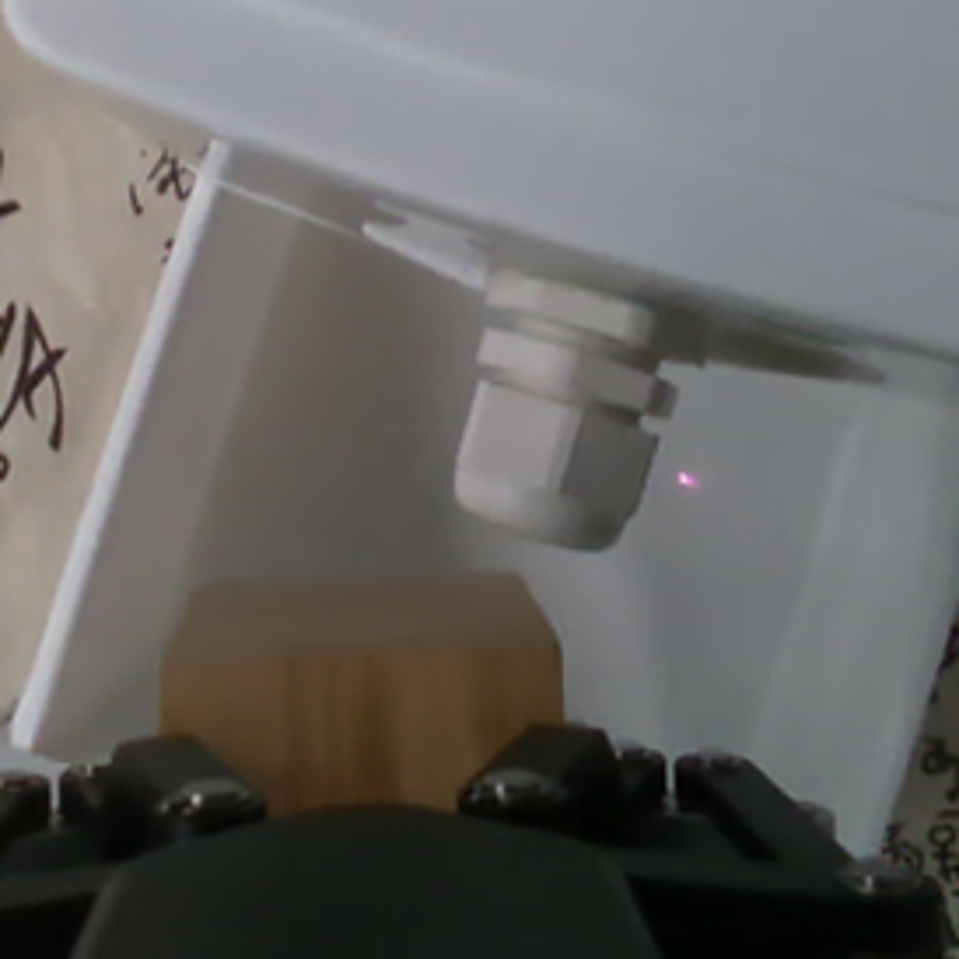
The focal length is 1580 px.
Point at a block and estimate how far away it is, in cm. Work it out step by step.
Location: (358, 684)
Edges: (161, 703), (560, 687)
Size in the image = √((560 − 161)² + (703 − 687)²) = 399 px
Physical size ≈ 3.8 cm
Depth = focal length × physical size / size in the image = 1580 × 3.8 / 399 = 15.0 cm
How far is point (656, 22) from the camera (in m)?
0.18
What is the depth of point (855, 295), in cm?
17.8
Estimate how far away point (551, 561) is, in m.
0.36
